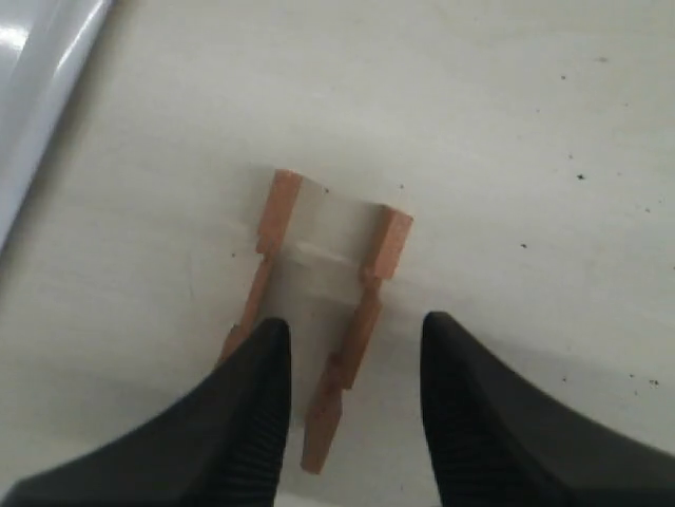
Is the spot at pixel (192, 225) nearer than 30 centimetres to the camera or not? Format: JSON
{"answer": true}
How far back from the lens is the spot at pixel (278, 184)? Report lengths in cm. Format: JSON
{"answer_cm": 15.3}
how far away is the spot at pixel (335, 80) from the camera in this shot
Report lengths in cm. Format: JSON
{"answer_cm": 15.6}
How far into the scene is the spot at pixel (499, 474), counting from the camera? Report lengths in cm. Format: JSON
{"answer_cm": 6.6}
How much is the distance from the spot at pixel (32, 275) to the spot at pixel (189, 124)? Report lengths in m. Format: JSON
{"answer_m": 0.066}
